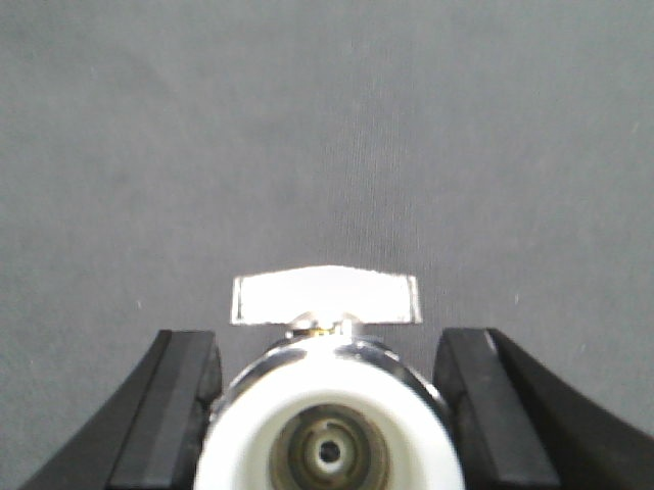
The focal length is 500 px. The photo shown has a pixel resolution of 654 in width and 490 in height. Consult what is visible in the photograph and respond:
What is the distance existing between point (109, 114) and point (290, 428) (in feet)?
1.382

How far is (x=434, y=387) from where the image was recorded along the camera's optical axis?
10.4 cm

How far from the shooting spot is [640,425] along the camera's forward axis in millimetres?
325

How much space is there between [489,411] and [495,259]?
0.301 m

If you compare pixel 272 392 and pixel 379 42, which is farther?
pixel 379 42

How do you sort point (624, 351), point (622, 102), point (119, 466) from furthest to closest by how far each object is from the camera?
point (622, 102)
point (624, 351)
point (119, 466)

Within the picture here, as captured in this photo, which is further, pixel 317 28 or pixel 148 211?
pixel 317 28

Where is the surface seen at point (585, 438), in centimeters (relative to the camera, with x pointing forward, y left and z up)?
(7.2, -3.7, -3.0)

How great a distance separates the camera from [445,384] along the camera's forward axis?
0.332 feet

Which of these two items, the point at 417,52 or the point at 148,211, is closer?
the point at 148,211

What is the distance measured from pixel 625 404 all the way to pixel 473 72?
312mm

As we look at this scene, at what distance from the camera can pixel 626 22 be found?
20.65 inches

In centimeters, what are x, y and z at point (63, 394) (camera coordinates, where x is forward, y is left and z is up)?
(33.2, 17.1, -10.8)

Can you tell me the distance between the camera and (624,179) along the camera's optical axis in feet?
1.365

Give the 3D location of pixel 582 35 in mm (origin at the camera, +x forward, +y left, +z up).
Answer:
(514, -259, 196)

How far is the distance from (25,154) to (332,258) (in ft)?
0.905

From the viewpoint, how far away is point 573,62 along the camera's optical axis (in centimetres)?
49.2

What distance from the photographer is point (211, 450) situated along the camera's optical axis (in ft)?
0.286

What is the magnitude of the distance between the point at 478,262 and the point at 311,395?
30.1cm

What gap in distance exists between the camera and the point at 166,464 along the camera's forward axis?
2.98 inches

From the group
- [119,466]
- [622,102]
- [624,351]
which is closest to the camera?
[119,466]

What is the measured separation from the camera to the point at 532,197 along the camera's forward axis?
1.328 feet

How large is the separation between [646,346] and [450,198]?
16.7 centimetres
